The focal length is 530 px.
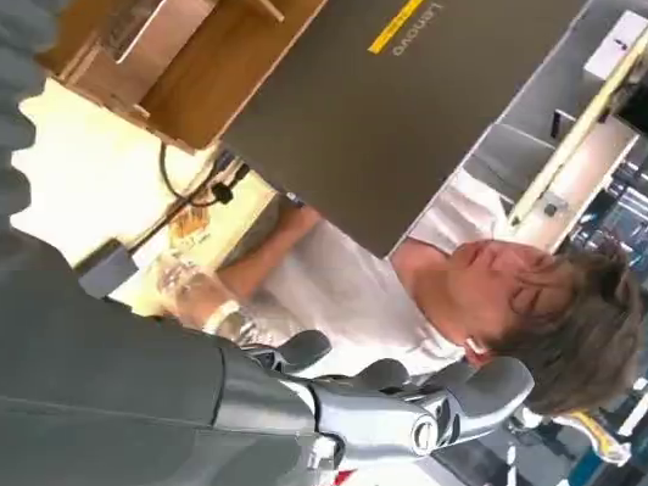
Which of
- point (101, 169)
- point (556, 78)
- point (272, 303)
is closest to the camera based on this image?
point (101, 169)

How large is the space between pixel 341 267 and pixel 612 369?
366 millimetres

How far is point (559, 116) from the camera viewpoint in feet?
8.572

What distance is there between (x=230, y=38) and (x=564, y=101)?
8.916 feet

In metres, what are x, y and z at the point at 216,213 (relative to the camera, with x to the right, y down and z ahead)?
(-0.123, -0.034, 0.635)

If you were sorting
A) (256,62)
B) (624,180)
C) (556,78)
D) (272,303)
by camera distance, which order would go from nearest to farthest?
(256,62) → (272,303) → (556,78) → (624,180)

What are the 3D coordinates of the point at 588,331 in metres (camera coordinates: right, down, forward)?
(0.297, 0.100, 0.561)

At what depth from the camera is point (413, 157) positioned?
1.311 ft

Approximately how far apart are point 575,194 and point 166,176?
8.798 feet

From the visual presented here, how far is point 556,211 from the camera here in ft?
9.003

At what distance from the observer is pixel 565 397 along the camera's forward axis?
580 mm

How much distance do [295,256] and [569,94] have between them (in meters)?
2.429

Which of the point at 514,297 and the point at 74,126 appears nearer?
the point at 74,126

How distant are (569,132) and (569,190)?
15.70 inches

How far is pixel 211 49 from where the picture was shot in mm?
347

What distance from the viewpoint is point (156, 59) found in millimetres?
347

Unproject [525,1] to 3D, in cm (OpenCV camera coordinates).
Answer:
(16.3, -19.5, 40.5)

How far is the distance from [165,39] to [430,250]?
1.679ft

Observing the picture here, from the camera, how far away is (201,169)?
57.1cm

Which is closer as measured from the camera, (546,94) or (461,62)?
(461,62)

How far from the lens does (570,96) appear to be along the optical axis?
262.6 cm

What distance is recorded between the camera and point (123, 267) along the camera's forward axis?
0.546 meters

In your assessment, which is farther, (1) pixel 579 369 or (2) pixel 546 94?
(2) pixel 546 94
